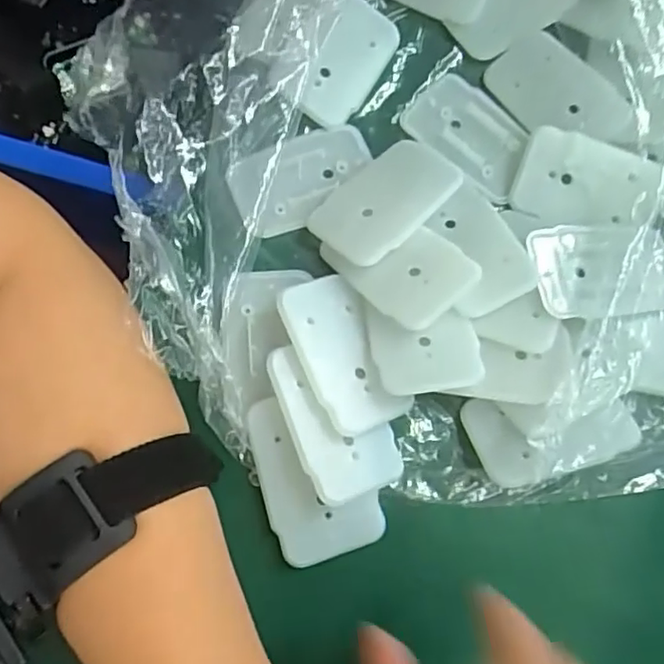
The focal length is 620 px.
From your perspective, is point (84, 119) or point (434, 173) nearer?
point (84, 119)

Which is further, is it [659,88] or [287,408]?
[659,88]

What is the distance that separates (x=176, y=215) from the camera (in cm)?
25.9

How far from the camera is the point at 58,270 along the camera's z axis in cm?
22.4

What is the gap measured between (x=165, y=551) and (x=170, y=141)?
162mm

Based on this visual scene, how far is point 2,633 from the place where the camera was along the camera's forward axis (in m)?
0.197

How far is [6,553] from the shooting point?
0.677 ft

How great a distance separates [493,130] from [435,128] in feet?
0.093

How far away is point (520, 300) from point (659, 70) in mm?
133

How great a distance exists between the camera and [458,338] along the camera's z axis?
263 millimetres

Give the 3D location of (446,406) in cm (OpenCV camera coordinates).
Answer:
(5.1, 3.3, 27.5)

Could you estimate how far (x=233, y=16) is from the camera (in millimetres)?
260

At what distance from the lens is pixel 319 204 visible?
11.25 inches

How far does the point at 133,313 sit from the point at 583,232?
19.9cm

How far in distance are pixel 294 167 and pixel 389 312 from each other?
3.44 inches

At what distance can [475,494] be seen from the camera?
0.259 meters

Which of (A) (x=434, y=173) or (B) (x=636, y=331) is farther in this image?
(A) (x=434, y=173)

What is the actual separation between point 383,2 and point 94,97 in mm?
156

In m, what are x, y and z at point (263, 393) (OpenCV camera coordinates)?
(-0.029, 0.026, 0.267)

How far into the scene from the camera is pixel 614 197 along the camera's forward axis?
28.8cm

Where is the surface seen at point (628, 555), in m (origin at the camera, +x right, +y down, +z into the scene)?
(0.127, 0.095, 0.266)
